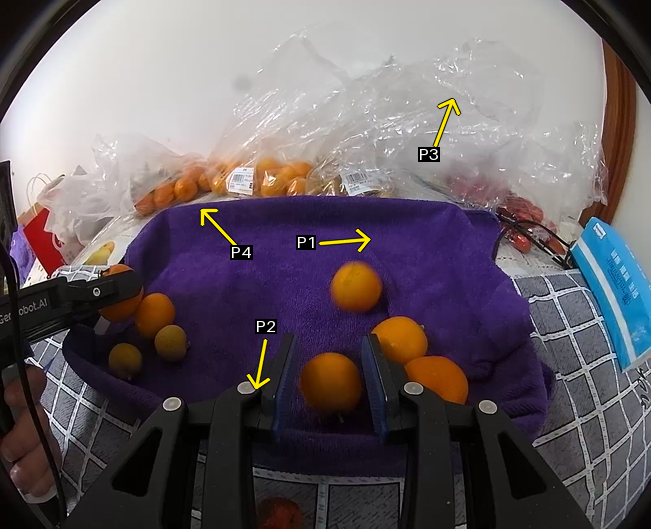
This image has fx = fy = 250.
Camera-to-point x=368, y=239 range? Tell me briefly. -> Roughly 227mm.
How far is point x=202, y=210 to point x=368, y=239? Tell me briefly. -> Estimated: 178mm.
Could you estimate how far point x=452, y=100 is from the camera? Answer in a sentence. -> I'd say 161mm.
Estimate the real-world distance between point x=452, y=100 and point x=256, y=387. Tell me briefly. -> About 250mm.
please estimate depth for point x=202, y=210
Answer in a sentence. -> The camera is 240mm from point x=202, y=210.
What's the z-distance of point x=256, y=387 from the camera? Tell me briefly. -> About 75mm.
